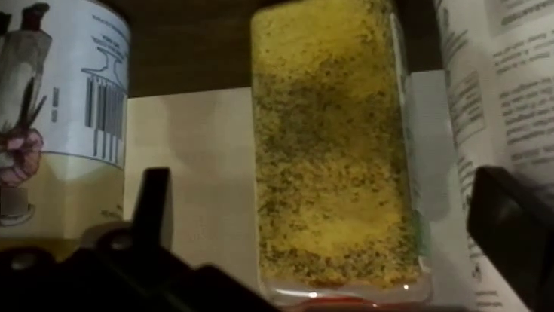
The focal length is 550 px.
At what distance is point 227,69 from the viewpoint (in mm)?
292

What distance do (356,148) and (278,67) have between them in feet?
0.149

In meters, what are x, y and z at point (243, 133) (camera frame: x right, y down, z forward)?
(-0.026, -0.017, 0.423)

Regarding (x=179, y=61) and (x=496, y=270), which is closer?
(x=496, y=270)

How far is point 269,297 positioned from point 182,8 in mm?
122

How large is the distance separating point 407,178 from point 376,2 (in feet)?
0.218

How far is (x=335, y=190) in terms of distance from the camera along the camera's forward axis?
0.192 m

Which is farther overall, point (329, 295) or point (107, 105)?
point (107, 105)

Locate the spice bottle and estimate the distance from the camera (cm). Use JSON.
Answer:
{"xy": [330, 123], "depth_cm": 19.9}

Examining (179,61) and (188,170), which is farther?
(188,170)

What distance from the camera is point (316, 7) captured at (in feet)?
0.694

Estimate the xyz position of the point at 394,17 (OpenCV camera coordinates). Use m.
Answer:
(0.043, -0.051, 0.209)

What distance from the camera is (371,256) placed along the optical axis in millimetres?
183

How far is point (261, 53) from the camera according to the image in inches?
8.54

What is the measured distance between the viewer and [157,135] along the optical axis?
1.415 feet

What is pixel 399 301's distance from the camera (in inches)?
7.20

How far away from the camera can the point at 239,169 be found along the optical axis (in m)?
0.420

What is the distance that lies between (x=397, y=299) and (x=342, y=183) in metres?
0.041
